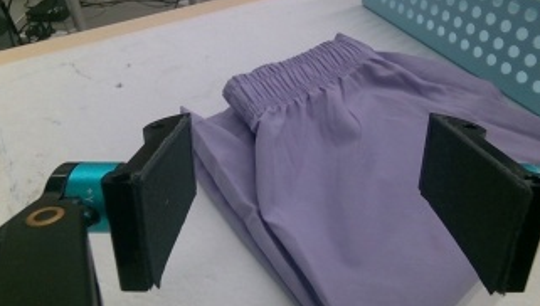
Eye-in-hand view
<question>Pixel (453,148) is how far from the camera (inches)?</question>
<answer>Roughly 3.6 in</answer>
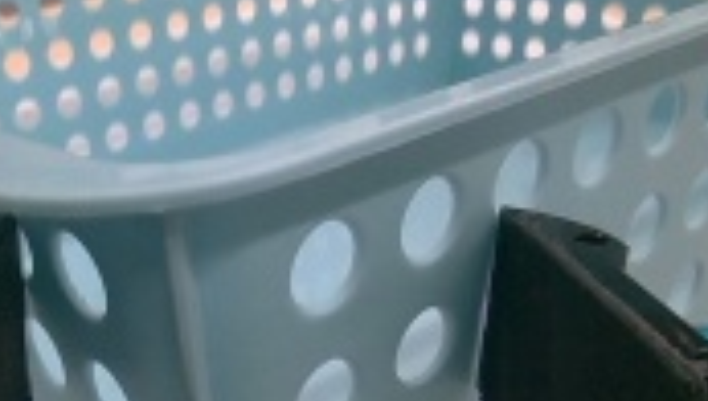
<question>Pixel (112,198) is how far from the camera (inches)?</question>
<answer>Roughly 2.9 in</answer>
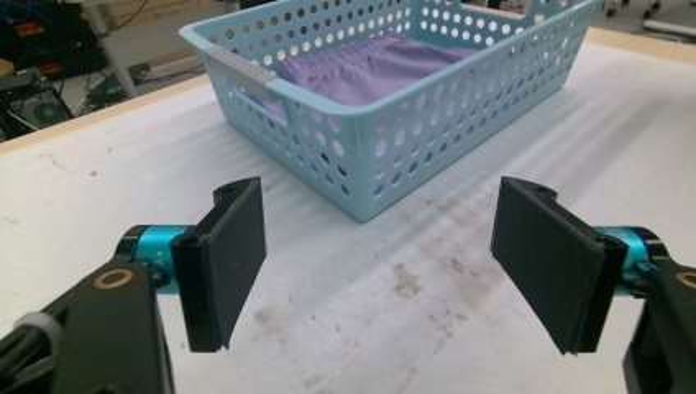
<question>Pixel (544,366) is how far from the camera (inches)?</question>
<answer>Roughly 6.2 in</answer>
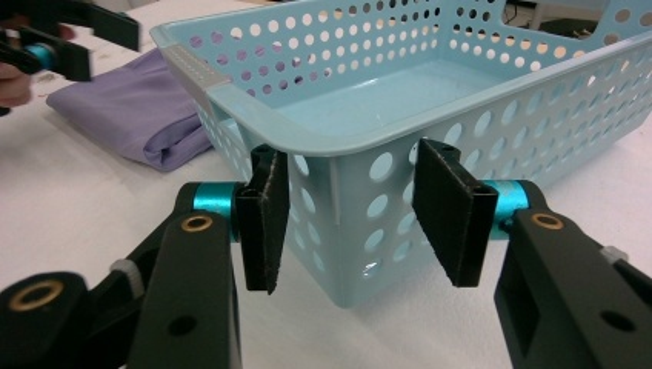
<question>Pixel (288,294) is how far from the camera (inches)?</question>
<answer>Roughly 7.2 in</answer>
